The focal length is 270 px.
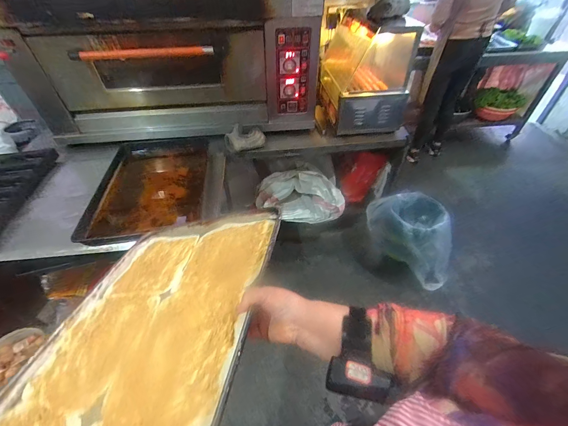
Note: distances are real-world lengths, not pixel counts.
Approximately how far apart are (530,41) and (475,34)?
471mm

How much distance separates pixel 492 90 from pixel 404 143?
4.484 feet

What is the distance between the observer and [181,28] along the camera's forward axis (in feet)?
3.741

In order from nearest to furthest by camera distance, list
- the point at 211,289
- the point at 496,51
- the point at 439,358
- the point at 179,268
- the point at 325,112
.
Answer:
the point at 439,358, the point at 211,289, the point at 179,268, the point at 325,112, the point at 496,51

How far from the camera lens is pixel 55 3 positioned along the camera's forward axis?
1.002 metres

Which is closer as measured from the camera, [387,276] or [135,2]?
[135,2]

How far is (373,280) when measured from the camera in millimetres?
1657

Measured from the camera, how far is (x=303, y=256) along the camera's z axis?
1712 mm

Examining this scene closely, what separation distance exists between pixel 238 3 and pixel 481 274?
1.744m

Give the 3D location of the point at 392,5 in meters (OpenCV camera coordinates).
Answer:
(0.466, -0.895, 1.161)

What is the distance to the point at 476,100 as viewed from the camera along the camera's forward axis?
89.97 inches

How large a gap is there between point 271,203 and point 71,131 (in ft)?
3.516

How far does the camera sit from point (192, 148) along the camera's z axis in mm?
1306

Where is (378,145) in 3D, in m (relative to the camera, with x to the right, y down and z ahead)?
(0.544, -0.387, 1.544)

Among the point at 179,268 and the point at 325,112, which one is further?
the point at 325,112

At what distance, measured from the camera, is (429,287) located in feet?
4.829

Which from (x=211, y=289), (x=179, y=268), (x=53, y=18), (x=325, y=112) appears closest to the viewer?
(x=211, y=289)

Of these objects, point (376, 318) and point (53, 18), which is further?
point (53, 18)

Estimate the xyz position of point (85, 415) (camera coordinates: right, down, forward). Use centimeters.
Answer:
(-26.0, 26.4, 35.3)

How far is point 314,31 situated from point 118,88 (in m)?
0.925

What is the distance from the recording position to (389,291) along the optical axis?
1607 millimetres

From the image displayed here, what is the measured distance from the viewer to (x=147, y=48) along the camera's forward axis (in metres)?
1.168

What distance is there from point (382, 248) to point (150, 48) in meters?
1.557
